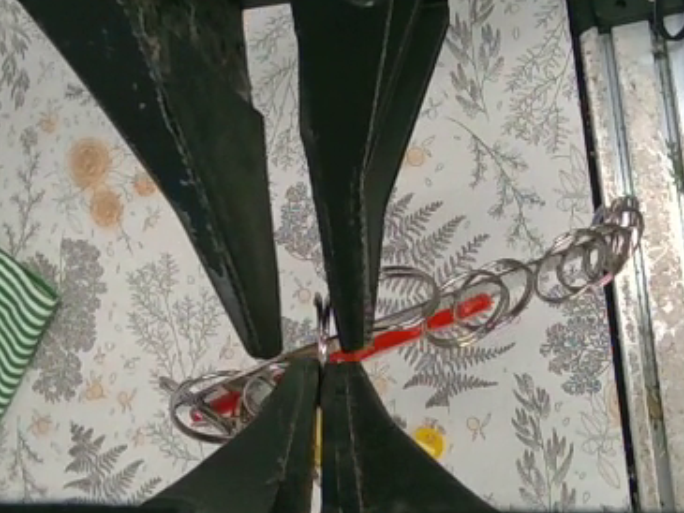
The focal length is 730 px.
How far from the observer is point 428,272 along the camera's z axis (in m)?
0.487

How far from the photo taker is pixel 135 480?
546 mm

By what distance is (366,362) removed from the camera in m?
0.497

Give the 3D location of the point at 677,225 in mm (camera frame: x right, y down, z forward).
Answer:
(202, -19, 441)

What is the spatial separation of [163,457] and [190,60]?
0.464m

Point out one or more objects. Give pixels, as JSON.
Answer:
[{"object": "keyring", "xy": [452, 313]}]

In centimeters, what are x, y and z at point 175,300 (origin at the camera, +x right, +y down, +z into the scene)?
(-12.5, 3.3, 54.4)

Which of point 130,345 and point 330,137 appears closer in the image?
point 330,137

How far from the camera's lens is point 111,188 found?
56.8 centimetres

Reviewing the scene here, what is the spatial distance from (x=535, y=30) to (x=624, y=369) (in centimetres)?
22.3

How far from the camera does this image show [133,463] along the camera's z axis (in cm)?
54.7

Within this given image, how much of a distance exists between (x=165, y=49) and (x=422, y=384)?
39.3 cm

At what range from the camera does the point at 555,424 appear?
45.6cm

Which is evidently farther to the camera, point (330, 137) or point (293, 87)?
point (293, 87)

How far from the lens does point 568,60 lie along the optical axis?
0.467m

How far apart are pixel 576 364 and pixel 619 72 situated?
18.4 cm

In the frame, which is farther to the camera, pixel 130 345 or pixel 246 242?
pixel 130 345

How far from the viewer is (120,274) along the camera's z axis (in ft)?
1.839
